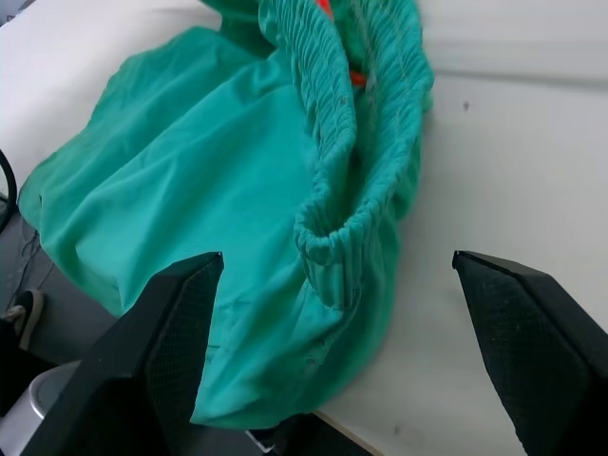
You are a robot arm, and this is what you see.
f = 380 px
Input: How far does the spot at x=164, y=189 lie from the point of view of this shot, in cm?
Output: 17.2cm
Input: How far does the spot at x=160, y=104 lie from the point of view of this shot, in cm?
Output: 21.9cm
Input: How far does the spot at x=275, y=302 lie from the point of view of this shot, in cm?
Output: 12.3cm
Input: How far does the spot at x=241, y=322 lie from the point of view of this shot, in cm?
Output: 12.4cm
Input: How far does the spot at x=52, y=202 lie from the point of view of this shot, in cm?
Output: 19.9cm
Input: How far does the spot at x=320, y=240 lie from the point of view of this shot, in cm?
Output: 8.7cm
